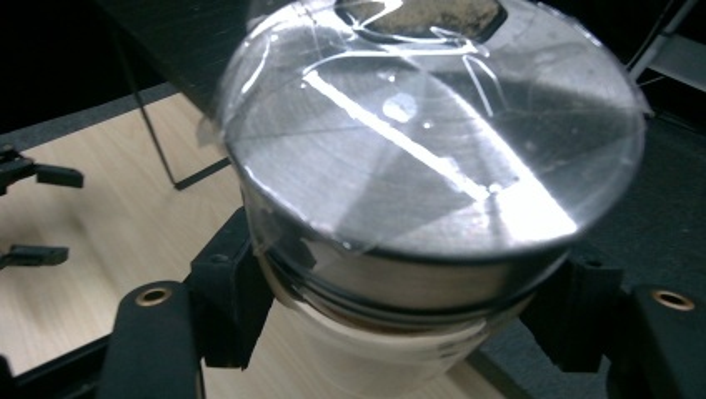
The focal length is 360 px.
What's the depth of pixel <72, 311> in this frame, in m? Return JSON. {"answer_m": 0.372}
Between pixel <625, 42> and pixel <198, 288>, which is at greater depth? Return JSON. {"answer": "pixel <625, 42>"}
Depth of pixel <92, 195> from the viewer, in m? Return JSON. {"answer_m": 0.472}
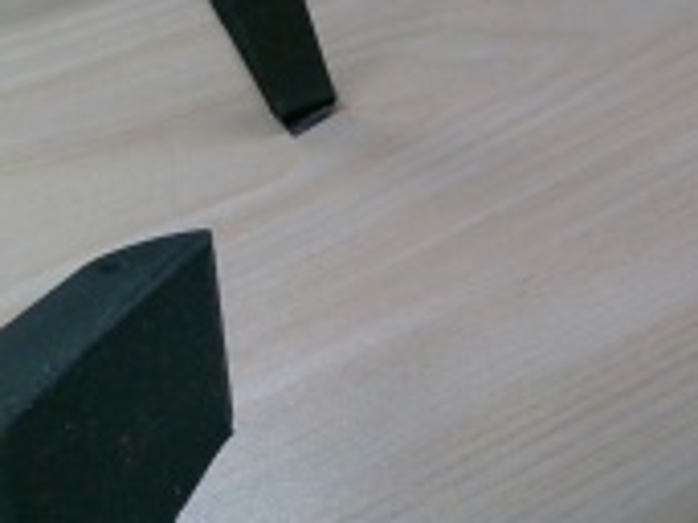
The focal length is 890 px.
What's the depth of pixel <108, 512> in this frame, in m? Return JSON. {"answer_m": 0.082}
Between pixel <406, 504> and pixel <193, 447>, which is at greater depth? Return JSON. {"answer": "pixel <406, 504>"}
Depth of pixel <226, 480> from the viewer, in m? Return JSON. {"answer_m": 0.206}
